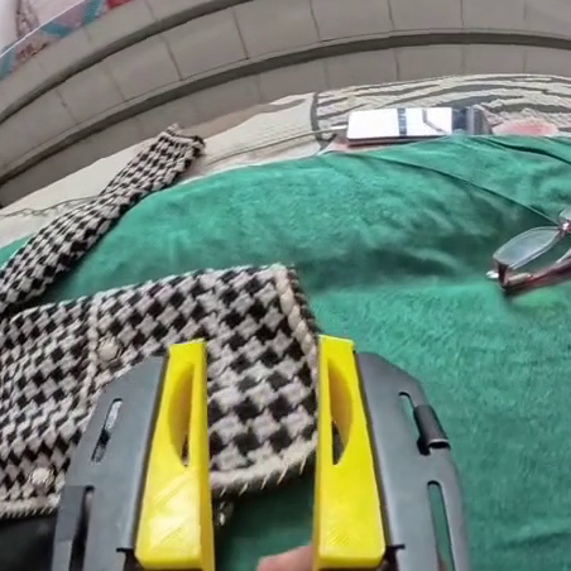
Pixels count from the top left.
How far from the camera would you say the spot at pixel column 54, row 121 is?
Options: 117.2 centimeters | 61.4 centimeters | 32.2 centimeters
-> 117.2 centimeters
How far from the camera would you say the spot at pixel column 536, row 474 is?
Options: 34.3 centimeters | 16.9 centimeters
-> 16.9 centimeters
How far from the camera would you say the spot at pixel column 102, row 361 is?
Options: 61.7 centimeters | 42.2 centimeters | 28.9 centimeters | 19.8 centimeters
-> 28.9 centimeters
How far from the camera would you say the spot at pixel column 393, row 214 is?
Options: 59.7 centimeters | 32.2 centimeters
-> 32.2 centimeters
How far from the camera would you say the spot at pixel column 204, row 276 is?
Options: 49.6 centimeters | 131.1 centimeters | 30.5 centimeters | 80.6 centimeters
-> 30.5 centimeters
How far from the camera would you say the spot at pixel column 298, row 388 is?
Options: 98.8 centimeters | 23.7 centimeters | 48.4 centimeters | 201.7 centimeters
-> 23.7 centimeters
